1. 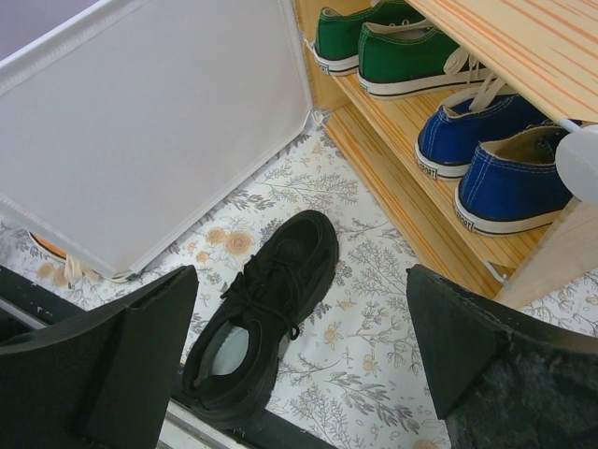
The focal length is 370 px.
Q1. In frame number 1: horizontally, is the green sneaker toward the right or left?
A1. right

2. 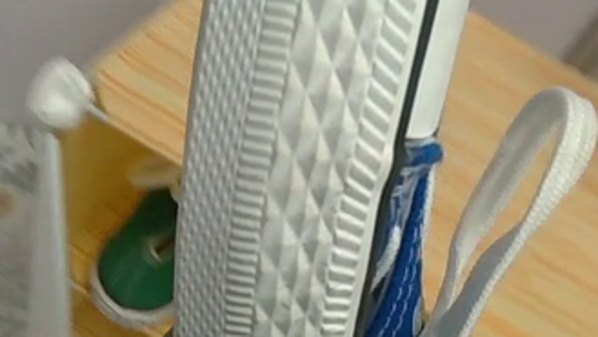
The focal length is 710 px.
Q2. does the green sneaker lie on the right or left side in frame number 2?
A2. left

